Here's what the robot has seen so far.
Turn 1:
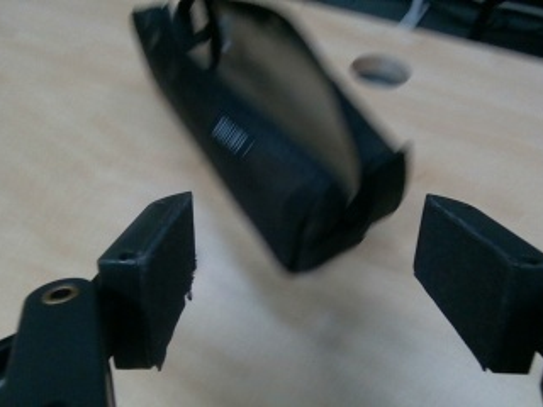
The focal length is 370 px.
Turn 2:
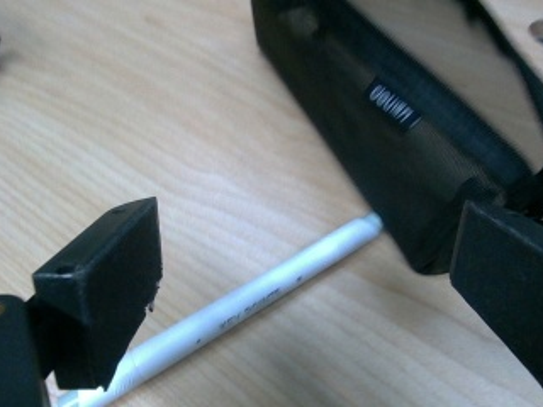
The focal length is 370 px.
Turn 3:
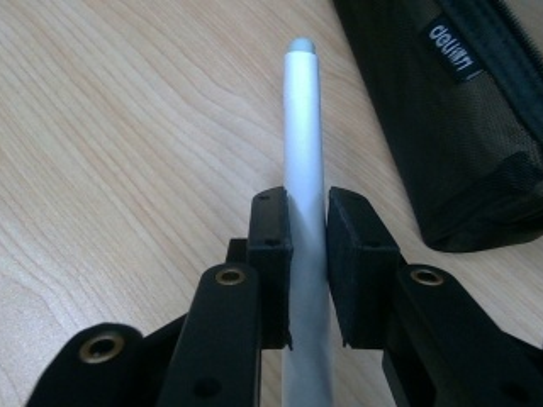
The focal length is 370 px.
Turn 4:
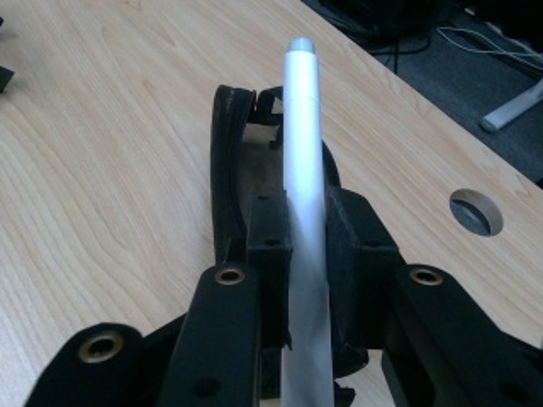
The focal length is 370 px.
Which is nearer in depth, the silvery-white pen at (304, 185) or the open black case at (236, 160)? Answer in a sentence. Pretty sure it's the silvery-white pen.
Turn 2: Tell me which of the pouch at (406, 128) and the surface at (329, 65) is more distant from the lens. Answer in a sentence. The farther one is the surface at (329, 65).
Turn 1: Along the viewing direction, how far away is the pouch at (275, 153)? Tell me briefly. Around 15.3 cm.
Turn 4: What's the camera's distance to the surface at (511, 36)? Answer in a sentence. It's roughly 188.5 cm from the lens.
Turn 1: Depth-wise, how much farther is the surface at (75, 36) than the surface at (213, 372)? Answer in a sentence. It's 17.8 cm farther away.
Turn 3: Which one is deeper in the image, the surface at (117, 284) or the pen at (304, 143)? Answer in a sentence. That's the surface at (117, 284).
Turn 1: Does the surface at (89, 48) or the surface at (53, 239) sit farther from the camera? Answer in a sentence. It's the surface at (89, 48).
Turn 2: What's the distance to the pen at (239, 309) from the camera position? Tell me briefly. Looks like 14.9 cm.
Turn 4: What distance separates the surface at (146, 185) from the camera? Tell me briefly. 28.1 cm from the camera.
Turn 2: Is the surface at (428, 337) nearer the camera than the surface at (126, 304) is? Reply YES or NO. NO.
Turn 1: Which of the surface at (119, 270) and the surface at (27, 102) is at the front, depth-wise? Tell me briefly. Looks like the surface at (119, 270).
